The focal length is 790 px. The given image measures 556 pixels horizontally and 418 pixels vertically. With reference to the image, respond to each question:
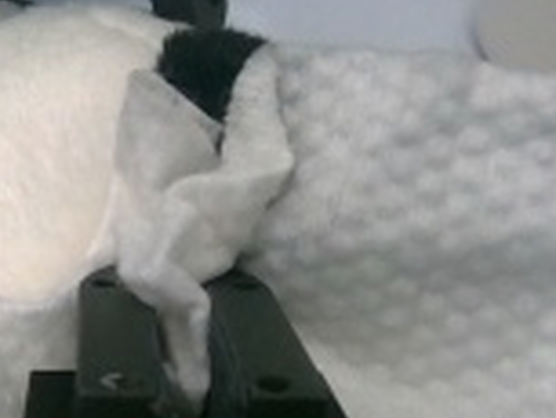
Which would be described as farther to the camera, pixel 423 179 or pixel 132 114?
pixel 132 114

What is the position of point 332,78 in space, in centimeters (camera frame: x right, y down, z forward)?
(0.7, -1.7, 11.3)

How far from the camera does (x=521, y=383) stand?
111 mm

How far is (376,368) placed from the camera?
116 millimetres

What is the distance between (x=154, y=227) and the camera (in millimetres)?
105

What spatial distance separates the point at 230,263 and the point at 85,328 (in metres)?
0.028

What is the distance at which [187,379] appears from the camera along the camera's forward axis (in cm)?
9.5

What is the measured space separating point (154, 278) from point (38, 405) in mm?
23

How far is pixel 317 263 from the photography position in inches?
4.29

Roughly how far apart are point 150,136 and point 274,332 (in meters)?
0.043

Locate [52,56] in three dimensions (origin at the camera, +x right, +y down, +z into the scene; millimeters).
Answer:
(-41, -28, 141)

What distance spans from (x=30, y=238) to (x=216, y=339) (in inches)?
1.71

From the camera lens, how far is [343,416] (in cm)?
7.8

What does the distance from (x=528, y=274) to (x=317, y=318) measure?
0.027m

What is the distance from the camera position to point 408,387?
11.5 cm

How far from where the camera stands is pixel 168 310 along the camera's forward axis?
100 mm

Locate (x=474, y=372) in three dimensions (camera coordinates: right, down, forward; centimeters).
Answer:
(2.5, 2.2, 11.3)

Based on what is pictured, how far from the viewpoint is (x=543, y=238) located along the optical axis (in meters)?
0.104

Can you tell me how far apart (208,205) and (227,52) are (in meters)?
0.038
